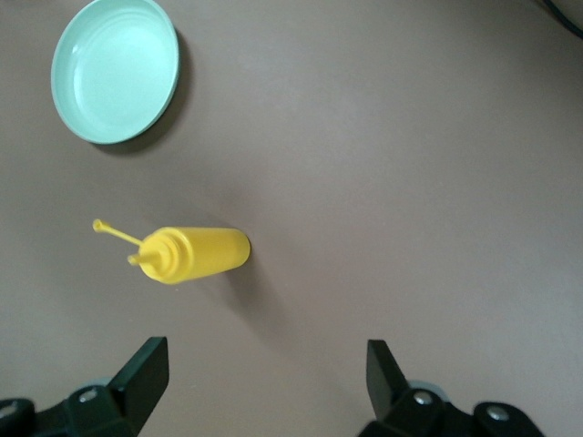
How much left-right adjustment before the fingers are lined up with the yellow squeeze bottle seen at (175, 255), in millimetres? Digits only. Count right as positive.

-84

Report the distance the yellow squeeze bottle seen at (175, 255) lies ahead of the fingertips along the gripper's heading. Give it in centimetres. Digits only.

12.6

